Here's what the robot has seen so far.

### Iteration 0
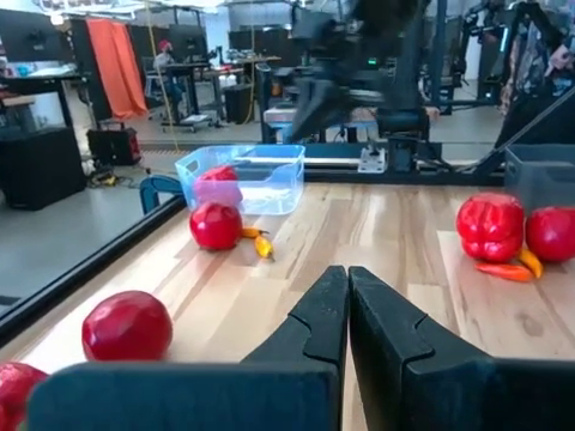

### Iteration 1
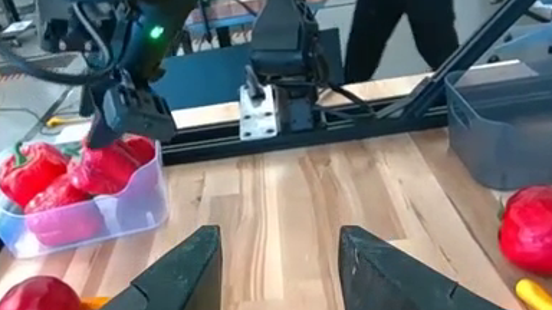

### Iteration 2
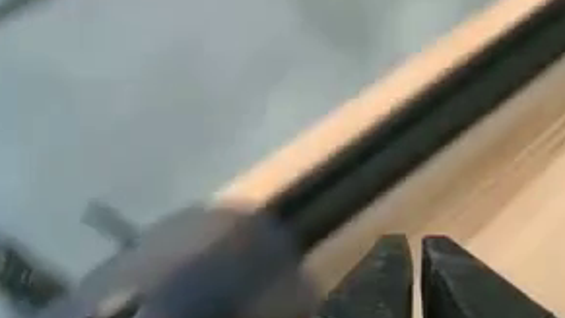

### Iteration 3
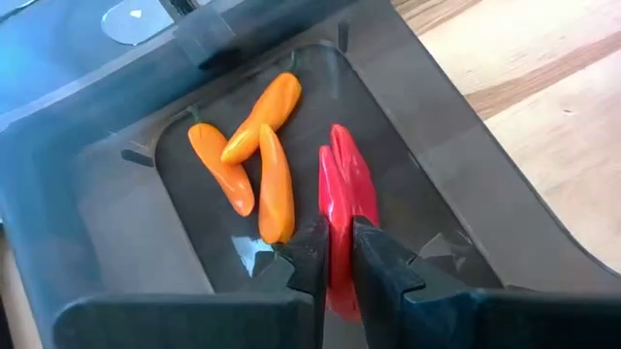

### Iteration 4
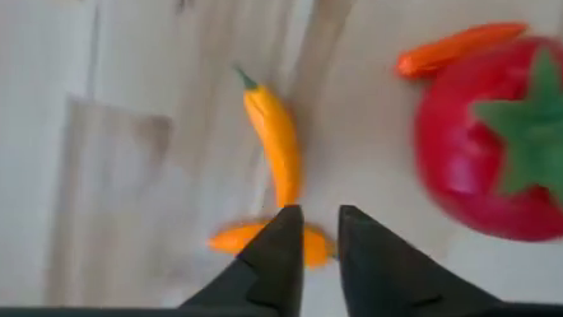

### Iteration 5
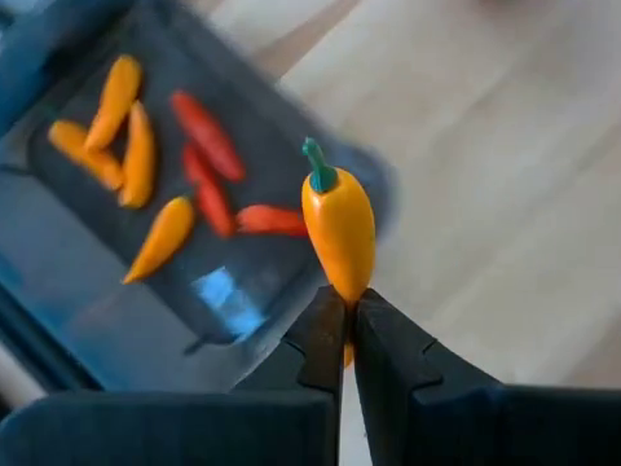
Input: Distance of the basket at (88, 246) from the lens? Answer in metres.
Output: 0.25
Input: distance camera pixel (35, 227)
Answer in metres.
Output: 0.25
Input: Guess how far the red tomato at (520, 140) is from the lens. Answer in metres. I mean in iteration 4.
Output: 0.12
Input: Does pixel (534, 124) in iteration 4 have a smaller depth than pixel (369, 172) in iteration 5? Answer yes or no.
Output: Yes
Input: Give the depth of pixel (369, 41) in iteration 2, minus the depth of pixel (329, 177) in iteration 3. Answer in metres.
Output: 1.27
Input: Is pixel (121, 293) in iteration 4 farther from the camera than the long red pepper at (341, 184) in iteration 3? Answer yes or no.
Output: Yes
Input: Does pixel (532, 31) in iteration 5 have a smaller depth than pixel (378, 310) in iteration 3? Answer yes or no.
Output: No
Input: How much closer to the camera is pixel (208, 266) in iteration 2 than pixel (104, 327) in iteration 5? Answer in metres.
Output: 0.06
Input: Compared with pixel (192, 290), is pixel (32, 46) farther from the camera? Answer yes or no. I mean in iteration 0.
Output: Yes
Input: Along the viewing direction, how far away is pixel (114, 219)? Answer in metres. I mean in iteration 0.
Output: 2.97
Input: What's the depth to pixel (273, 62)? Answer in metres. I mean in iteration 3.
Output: 0.17
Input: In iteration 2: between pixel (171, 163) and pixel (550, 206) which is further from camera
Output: pixel (171, 163)
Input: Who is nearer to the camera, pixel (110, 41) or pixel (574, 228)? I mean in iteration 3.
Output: pixel (574, 228)
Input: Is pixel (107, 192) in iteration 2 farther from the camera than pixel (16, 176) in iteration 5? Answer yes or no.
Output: Yes
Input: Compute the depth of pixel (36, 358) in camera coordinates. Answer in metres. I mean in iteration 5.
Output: 0.23
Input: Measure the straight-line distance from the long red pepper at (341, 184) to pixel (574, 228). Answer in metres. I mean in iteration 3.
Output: 0.11
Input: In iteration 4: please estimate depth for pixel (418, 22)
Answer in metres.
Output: 0.17
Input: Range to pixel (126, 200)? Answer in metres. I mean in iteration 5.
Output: 0.23
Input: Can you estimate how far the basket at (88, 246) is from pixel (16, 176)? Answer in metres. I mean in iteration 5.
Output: 0.06
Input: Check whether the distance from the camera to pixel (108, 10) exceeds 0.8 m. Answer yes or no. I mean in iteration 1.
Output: No
